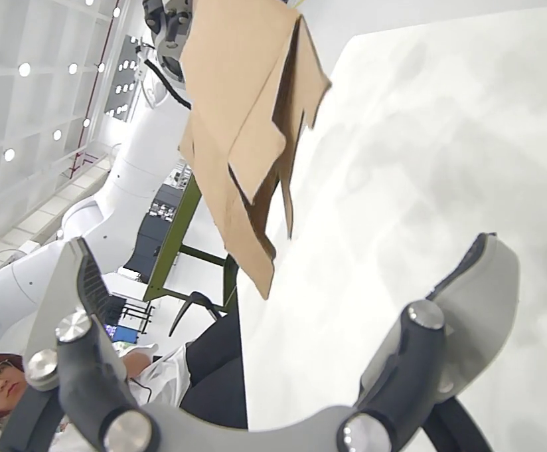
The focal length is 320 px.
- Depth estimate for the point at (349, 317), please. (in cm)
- Approx. 34.8 centimetres.
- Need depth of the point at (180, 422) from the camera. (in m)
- Approx. 0.061 metres.
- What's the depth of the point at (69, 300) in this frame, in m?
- Approx. 0.091 metres.
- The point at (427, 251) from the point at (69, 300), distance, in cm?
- Approx. 26.5 centimetres.
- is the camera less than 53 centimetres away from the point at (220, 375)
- No.
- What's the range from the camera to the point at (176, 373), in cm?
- Approx. 94.8 centimetres.
